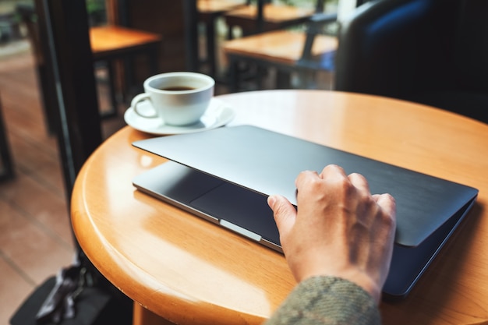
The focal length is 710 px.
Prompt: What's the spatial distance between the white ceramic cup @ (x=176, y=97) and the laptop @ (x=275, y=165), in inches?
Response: I'd say 7.2 in.

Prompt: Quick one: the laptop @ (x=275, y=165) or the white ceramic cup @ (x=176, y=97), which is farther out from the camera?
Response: The white ceramic cup sits farther back.

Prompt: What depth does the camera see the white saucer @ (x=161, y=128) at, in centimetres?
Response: Maybe 87.3 cm.

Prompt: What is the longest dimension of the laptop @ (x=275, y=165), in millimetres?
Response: 338 mm or so.

